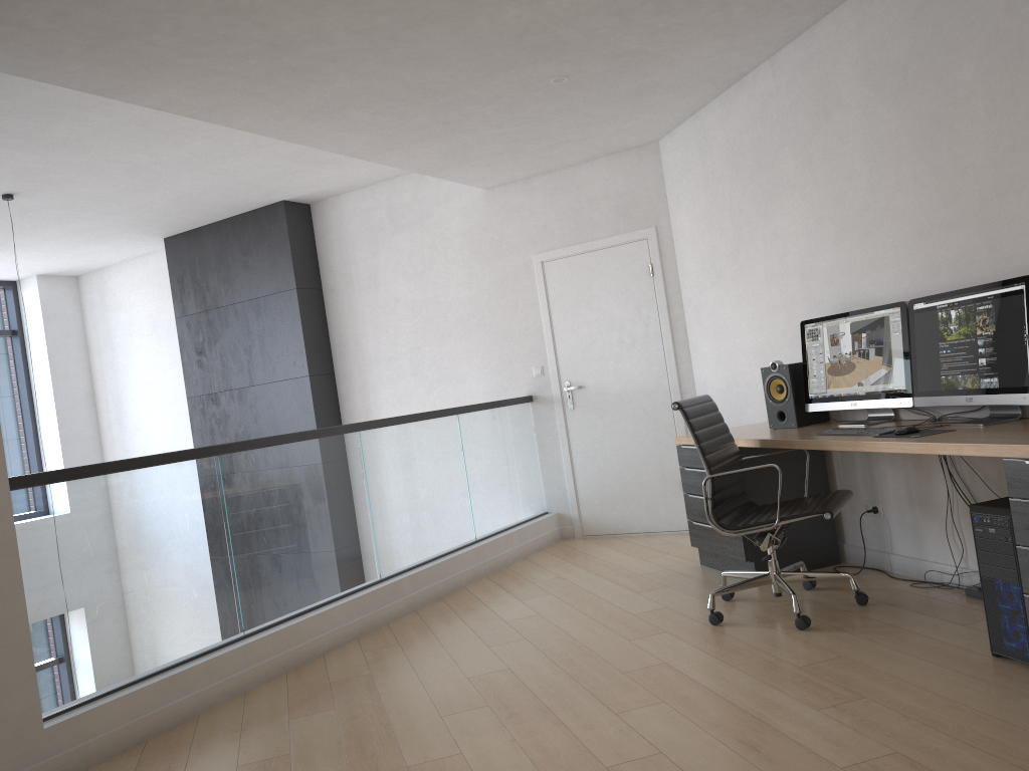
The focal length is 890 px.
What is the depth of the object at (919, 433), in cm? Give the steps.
Edge pixels: (874, 437), (955, 430)
Physical span ~ 31.7 cm
Span in pixels = sqrt((955 - 874)**2 + (437 - 430)**2) = 81 px
Depth = focal length * physical span / span in pixels = 890 * 31.7 / 81 = 348.3 cm
